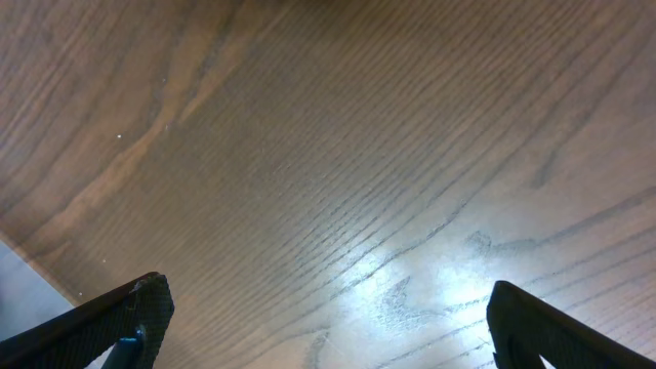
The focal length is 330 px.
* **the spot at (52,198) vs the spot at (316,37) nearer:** The spot at (316,37).
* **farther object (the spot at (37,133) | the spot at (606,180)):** The spot at (37,133).
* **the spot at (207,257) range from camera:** 246 mm.
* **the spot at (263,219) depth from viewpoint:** 233 mm.
